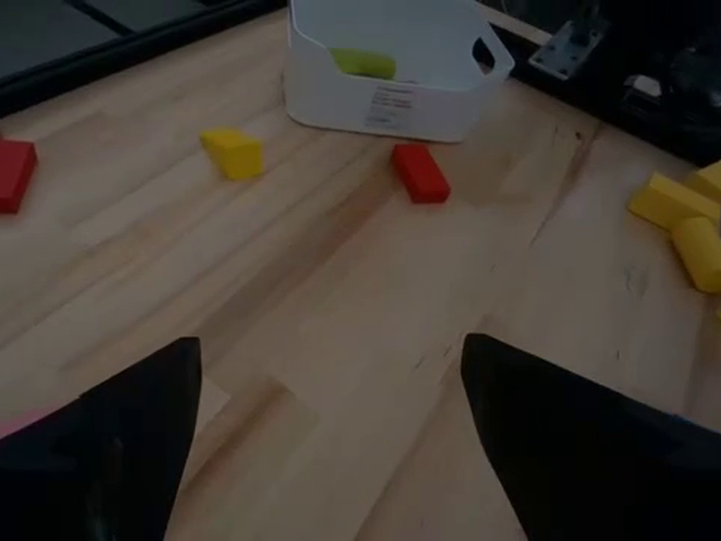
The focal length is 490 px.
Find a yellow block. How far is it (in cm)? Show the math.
Position in the image: (666, 203)
Endpoints: (666, 229), (686, 189)
Apparent size = sqrt((686 - 666)^2 + (229 - 189)^2) = 45 px
Actual size ≈ 3.8 cm
Depth = focal length * actual size / apparent size = 490 * 3.8 / 45 = 41.4 cm
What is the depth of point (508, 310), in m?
0.347
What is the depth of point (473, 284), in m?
0.358
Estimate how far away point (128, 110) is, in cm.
41.9
